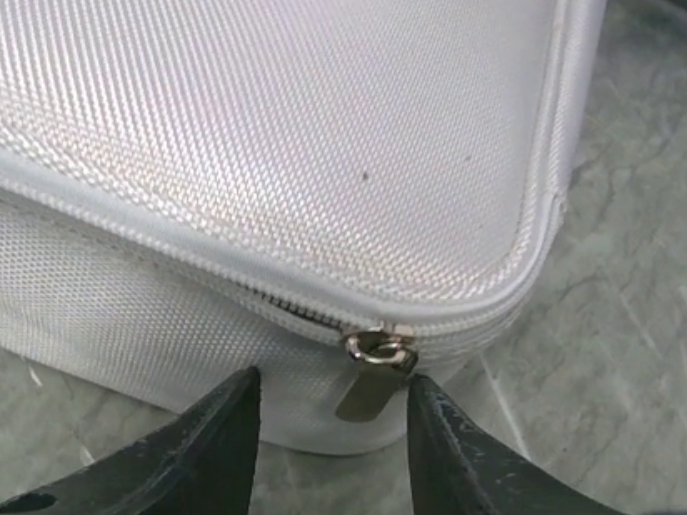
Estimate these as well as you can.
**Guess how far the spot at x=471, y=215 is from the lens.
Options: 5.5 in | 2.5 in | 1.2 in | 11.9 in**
5.5 in

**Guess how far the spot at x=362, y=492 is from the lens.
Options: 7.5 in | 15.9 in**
7.5 in

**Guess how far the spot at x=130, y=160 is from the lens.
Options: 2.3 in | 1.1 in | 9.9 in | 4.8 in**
4.8 in

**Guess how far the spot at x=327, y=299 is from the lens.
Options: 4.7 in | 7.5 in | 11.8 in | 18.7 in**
4.7 in

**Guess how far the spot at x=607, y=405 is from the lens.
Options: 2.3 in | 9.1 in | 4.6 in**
9.1 in

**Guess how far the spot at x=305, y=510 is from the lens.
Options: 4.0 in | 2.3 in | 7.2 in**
7.2 in

